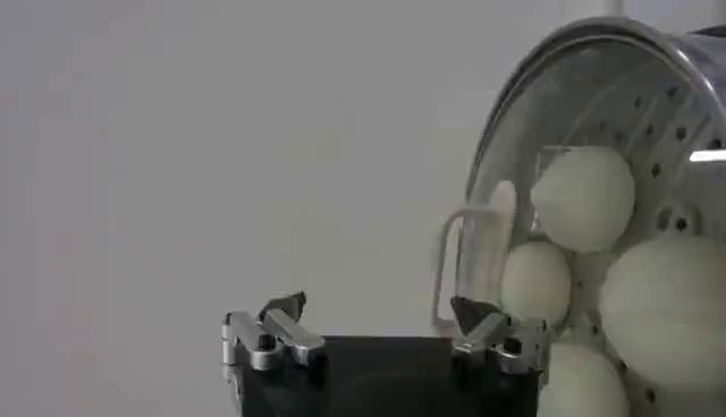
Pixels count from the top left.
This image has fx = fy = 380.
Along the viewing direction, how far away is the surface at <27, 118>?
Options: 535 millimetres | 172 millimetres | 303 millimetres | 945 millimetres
535 millimetres
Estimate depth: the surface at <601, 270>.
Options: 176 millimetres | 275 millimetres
275 millimetres
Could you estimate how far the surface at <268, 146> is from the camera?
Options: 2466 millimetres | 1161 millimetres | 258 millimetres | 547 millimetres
547 millimetres
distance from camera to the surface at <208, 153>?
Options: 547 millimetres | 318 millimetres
547 millimetres
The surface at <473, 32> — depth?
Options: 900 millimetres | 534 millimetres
534 millimetres
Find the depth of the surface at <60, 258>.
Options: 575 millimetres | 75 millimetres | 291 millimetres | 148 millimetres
575 millimetres
